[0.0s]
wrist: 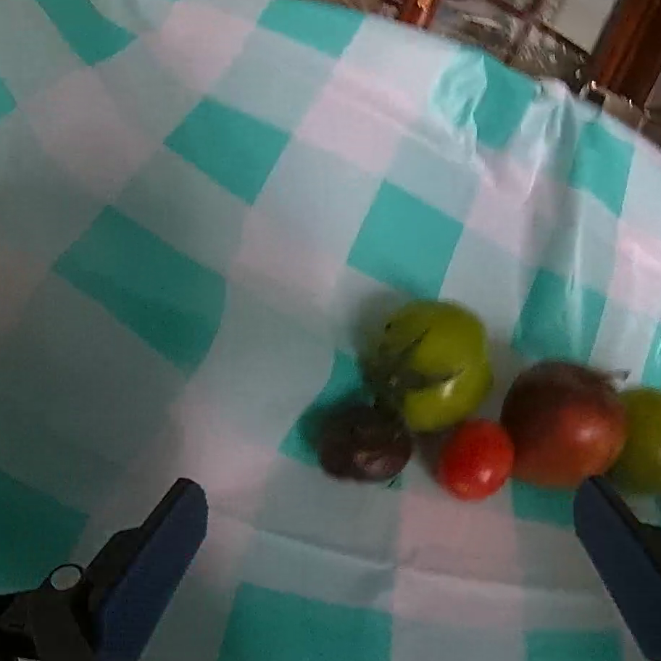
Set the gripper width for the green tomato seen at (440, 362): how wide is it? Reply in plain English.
For the green tomato seen at (440, 362), the width is 56 mm.

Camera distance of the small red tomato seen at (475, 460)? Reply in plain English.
The small red tomato seen at (475, 460) is at a depth of 179 mm.

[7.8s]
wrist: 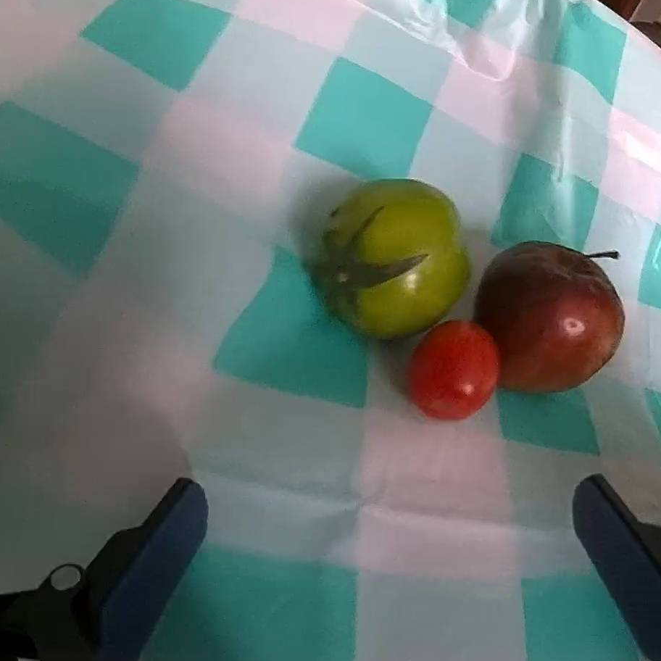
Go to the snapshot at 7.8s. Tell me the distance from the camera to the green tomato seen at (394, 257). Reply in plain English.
The estimated depth of the green tomato seen at (394, 257) from the camera is 143 mm.

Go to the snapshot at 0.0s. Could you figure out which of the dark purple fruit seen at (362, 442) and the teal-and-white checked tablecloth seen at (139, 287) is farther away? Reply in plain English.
When the dark purple fruit seen at (362, 442) and the teal-and-white checked tablecloth seen at (139, 287) are compared by camera distance, the farther is the dark purple fruit.

